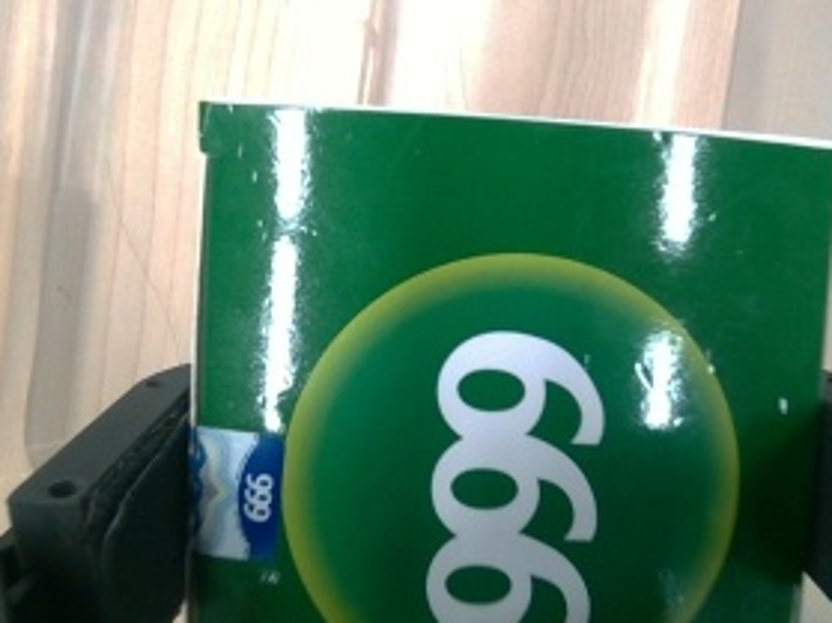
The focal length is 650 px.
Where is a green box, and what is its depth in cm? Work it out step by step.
Location: (511, 320)
Opposite edges: (196, 408), (816, 425)
Span in the image = √((816 - 196)² + (425 - 408)²) = 620 px
Physical span ≈ 7.3 cm
Distance from the camera = focal length · physical span / span in the image = 650 · 7.3 / 620 = 7.7 cm
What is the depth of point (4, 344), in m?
0.18
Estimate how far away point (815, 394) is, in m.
0.08
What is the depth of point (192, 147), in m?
0.17
